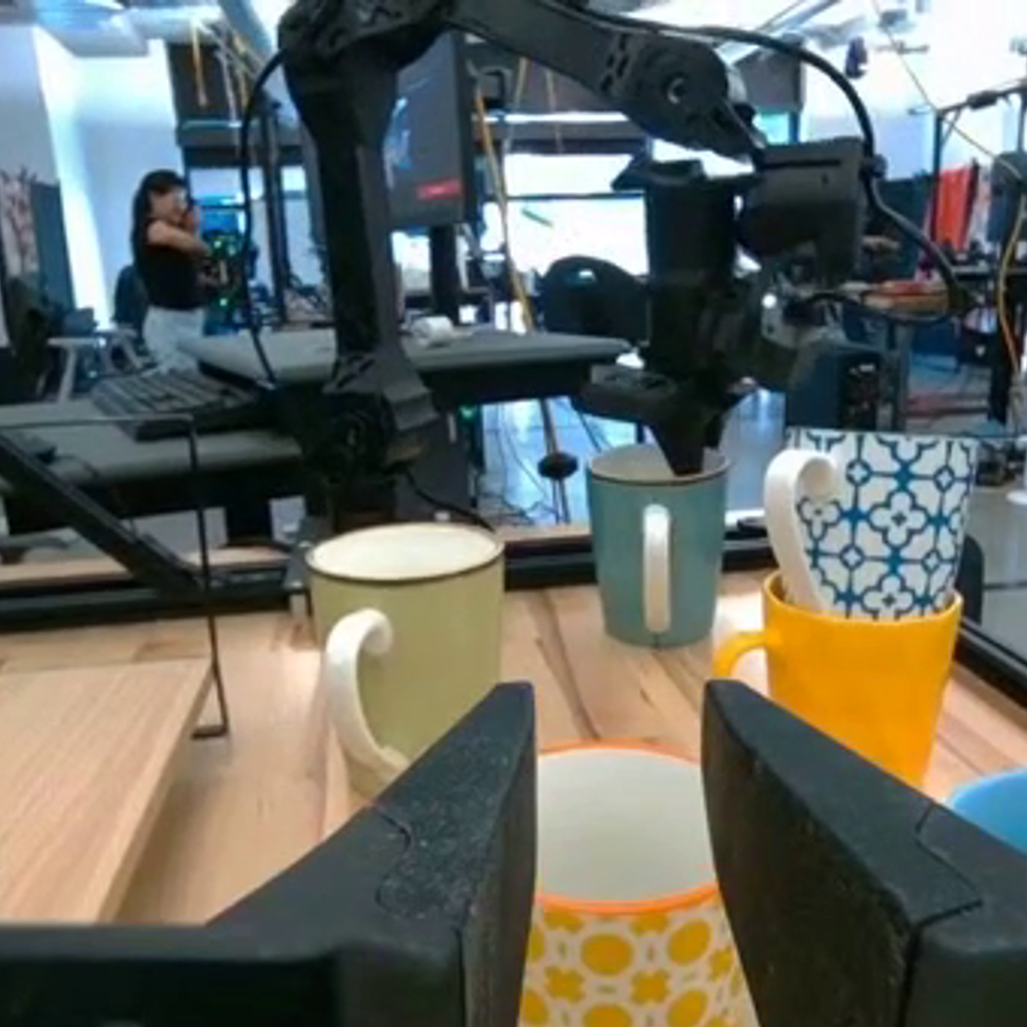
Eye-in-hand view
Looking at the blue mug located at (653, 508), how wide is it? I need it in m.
That'd be about 0.090 metres.
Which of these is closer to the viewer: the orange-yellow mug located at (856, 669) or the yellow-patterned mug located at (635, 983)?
The closer one is the yellow-patterned mug.
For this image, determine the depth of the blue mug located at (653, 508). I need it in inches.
About 23.5 inches.
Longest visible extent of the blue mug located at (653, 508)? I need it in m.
0.135 metres, roughly.
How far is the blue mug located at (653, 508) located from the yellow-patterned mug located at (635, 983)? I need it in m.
Just about 0.386 metres.
